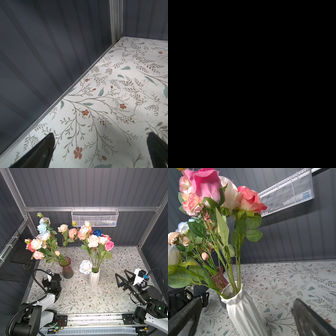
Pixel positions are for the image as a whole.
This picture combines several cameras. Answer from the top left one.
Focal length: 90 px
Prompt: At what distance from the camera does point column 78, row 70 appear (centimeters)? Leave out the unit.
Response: 38.2

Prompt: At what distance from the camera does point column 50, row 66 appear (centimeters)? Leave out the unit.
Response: 29.7

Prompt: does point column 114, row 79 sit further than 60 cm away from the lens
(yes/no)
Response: no

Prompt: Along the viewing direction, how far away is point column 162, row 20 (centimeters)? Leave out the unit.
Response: 33.5

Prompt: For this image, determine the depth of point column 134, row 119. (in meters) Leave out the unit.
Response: 0.182

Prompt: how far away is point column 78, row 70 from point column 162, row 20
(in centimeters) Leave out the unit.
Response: 39.6

